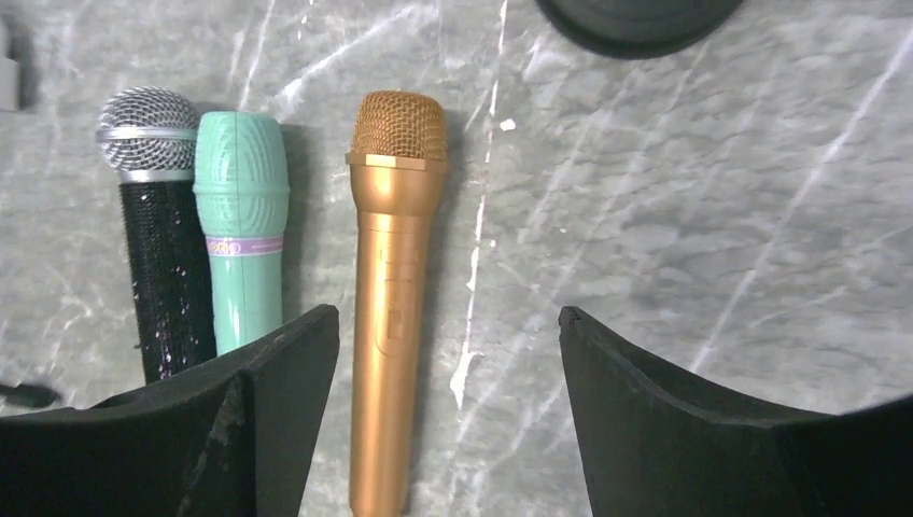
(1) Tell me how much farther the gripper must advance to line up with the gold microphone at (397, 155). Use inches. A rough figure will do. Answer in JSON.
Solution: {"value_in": 3}
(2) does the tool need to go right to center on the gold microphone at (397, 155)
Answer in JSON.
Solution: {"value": false}
